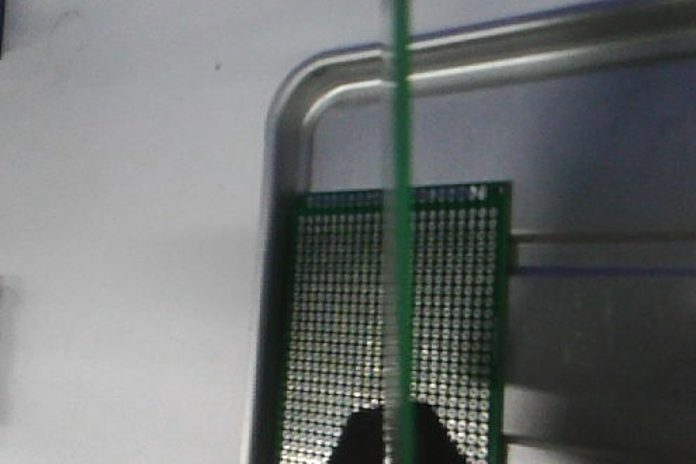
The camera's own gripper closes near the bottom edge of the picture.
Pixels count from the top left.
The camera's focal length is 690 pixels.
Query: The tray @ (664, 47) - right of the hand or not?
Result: Yes.
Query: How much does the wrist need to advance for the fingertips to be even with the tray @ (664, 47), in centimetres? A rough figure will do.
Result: 4
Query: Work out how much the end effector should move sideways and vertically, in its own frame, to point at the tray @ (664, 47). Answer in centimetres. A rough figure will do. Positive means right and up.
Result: [5, 6]
